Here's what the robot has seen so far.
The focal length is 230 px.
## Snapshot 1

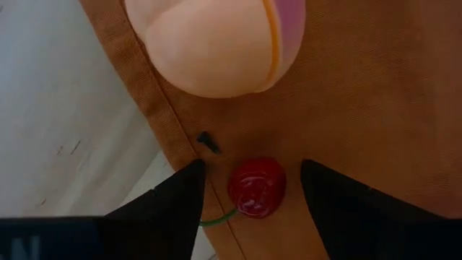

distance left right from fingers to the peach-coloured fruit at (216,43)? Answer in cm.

left 1.4 centimetres

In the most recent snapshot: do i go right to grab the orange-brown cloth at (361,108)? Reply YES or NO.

YES

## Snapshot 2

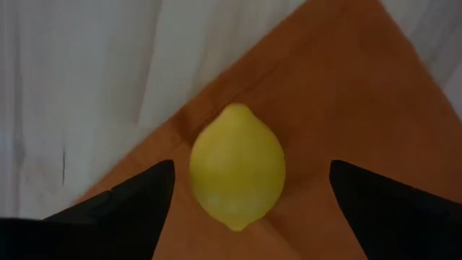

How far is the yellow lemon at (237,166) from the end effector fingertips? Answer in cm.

~2.2 centimetres

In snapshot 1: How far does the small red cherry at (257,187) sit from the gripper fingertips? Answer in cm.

~1.4 centimetres

